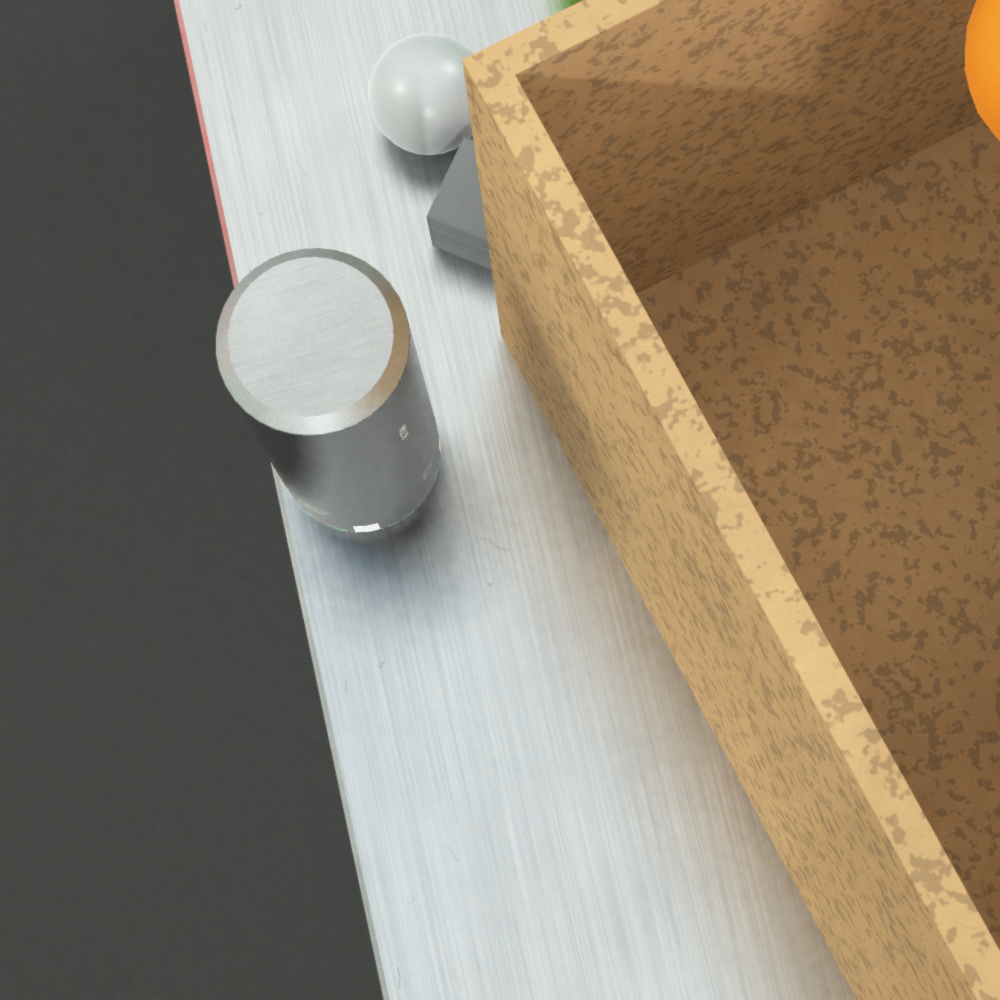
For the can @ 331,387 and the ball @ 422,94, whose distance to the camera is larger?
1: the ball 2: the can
1
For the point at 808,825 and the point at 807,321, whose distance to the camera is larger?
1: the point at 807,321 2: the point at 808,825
1
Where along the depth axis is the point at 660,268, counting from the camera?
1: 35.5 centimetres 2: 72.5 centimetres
2
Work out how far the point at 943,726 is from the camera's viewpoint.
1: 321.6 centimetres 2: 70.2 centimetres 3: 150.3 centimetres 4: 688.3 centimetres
2
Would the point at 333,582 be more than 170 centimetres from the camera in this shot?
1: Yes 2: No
2
